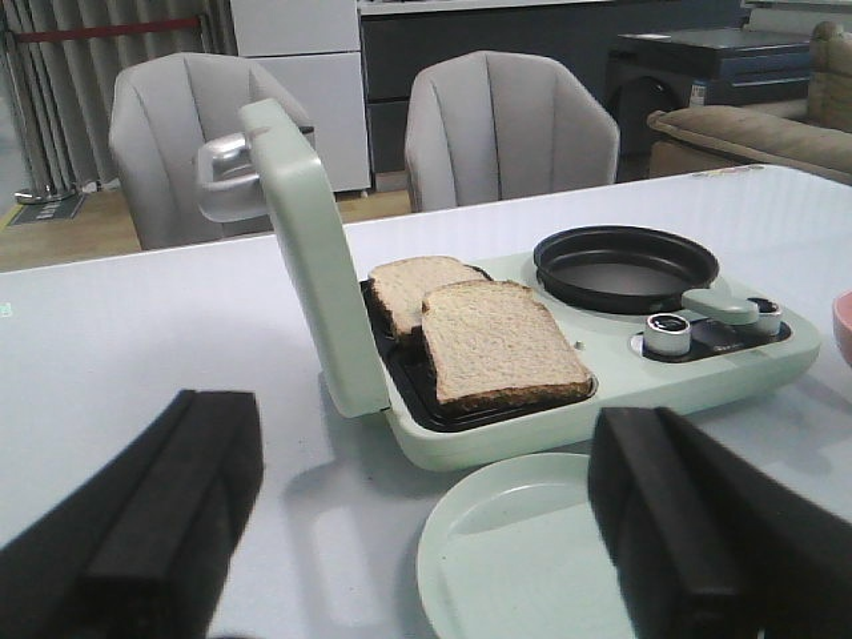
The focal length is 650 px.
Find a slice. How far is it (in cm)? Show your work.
Location: (498, 349)
Endpoints: (428, 349), (563, 337)
Size in the image = √((563 − 428)² + (349 − 337)²) = 136 px
Real size ≈ 10.3 cm
Distance from the camera = focal length × real size ÷ size in the image = 650 × 10.3 ÷ 136 = 49.2 cm
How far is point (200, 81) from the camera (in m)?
1.651
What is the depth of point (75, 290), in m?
0.782
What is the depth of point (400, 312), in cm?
54.0
